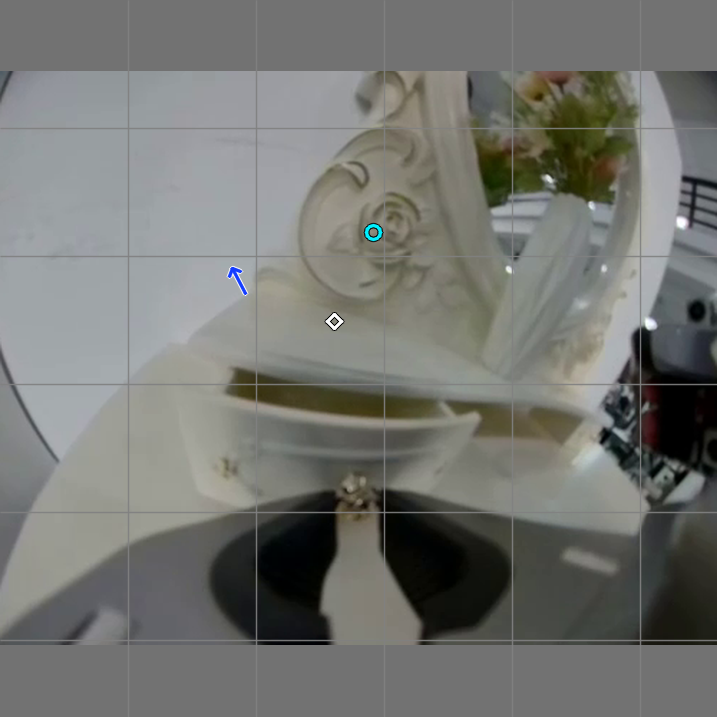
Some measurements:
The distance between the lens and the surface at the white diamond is 207 mm.
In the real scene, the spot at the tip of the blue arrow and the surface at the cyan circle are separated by 152 mm, point to point.
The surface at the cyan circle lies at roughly 188 mm from the camera.
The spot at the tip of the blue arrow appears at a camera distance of 212 mm.
